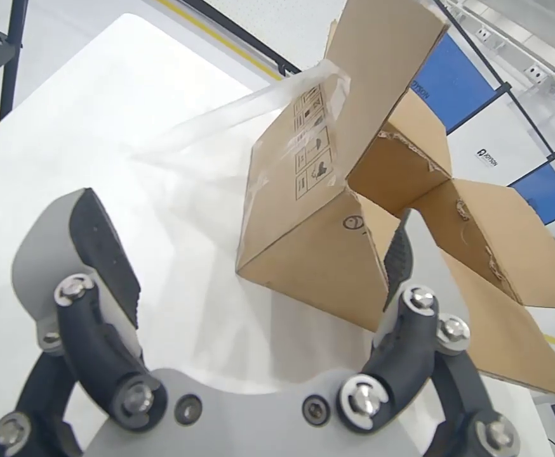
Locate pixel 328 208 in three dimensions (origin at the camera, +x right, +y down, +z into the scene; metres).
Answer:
(0.041, -0.016, 0.246)

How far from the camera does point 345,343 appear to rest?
1.266ft

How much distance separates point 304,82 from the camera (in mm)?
309

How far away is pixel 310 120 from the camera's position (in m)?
0.332

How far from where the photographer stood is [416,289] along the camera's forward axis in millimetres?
88

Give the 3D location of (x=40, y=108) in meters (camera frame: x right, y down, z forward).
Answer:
(-0.239, -0.120, 0.270)

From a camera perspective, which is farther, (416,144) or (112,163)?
(416,144)

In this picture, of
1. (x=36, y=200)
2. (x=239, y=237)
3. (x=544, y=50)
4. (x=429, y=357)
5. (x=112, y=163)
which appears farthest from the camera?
(x=544, y=50)

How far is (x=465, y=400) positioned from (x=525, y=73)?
6.016 metres

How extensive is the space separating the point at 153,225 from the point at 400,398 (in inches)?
10.76

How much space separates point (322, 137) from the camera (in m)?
0.293

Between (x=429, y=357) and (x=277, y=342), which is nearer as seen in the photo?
(x=429, y=357)

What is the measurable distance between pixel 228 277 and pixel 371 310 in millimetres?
172

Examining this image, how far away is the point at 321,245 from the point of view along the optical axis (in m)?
0.280

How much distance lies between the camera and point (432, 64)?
8.359 feet

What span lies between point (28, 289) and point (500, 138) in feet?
13.561

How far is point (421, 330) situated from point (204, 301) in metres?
0.239

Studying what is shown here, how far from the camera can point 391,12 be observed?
207mm

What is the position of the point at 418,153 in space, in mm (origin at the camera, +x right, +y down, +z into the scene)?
(221, -119, 482)

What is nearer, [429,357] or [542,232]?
[429,357]

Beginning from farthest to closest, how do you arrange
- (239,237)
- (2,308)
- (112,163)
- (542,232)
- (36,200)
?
(542,232) > (239,237) > (112,163) > (36,200) > (2,308)

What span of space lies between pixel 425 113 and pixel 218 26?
2.231m

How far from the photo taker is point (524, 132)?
3.198 metres
